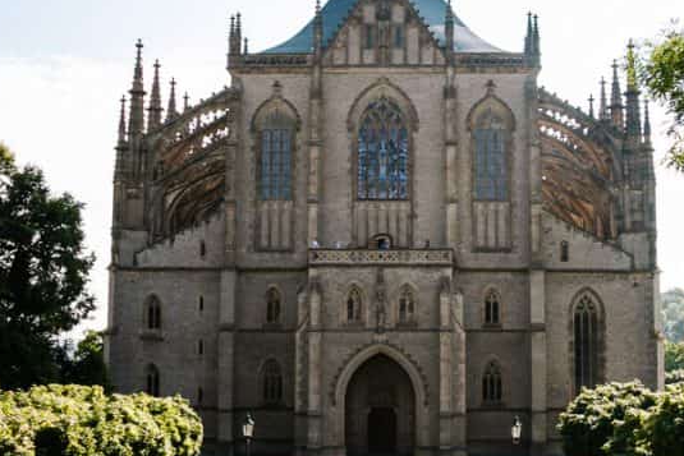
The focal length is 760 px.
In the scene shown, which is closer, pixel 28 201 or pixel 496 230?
pixel 28 201

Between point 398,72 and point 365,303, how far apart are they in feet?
43.9

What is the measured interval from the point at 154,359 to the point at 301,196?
1175 cm

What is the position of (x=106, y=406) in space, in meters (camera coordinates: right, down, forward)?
(-6.62, 5.07, 21.63)

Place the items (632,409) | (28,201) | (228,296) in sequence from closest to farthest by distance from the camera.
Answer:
(632,409) < (28,201) < (228,296)

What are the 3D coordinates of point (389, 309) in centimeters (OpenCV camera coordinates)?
(237, 407, 3738)

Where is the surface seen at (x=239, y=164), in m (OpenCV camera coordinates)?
(-5.52, -3.45, 41.99)

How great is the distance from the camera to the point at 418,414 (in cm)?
3673

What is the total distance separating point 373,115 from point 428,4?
10669 millimetres

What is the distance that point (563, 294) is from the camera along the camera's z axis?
4041cm

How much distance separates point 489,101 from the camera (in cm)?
4189

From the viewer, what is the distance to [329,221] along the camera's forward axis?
41293 mm

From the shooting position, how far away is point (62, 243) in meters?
33.4

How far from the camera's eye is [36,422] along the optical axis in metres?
17.8

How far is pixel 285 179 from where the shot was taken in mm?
42038

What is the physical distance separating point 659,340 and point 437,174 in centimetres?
1501

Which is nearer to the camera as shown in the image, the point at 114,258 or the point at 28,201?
the point at 28,201

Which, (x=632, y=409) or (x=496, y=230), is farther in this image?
(x=496, y=230)

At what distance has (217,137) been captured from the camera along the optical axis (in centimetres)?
4456

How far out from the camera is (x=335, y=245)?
40887 millimetres

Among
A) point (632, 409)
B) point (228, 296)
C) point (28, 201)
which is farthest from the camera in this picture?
point (228, 296)

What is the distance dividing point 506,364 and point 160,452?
71.2 feet

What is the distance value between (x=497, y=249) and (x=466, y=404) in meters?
8.47
